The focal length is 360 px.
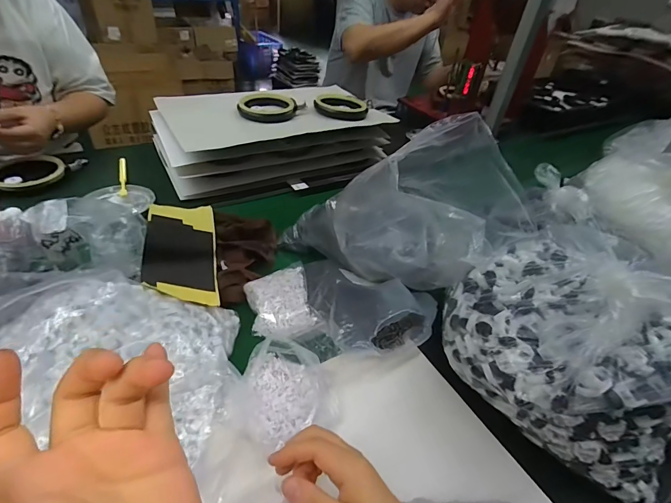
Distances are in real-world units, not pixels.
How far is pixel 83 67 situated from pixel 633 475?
123.7 cm

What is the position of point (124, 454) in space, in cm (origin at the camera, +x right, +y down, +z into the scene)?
(-10.1, 9.7, 17.3)

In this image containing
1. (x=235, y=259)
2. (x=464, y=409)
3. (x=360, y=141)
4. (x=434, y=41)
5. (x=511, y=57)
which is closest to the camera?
(x=464, y=409)

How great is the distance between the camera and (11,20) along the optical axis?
0.743m

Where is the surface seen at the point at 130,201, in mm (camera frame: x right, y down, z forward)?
(-386, -94, 681)

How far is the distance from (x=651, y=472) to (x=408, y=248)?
0.341 m

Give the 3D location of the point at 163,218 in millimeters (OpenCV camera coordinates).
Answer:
(-266, -52, 559)

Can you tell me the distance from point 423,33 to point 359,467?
1.271 m

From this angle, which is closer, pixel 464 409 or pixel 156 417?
pixel 156 417

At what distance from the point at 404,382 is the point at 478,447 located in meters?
0.108

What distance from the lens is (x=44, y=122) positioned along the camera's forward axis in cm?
72.7

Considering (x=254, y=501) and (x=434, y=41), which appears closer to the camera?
(x=254, y=501)

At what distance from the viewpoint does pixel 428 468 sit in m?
0.413

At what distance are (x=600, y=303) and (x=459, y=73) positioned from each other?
0.933m

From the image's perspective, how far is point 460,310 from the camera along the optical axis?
398mm

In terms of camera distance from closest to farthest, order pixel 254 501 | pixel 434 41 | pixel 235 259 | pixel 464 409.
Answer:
pixel 254 501 → pixel 464 409 → pixel 235 259 → pixel 434 41

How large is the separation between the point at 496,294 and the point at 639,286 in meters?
0.118

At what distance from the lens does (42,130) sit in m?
0.720

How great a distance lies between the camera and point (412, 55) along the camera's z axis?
1432 millimetres

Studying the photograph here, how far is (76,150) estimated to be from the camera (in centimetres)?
100.2

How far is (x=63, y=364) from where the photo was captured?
36.1 cm

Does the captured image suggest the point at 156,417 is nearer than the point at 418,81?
Yes

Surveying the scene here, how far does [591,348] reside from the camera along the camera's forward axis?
1.015 feet
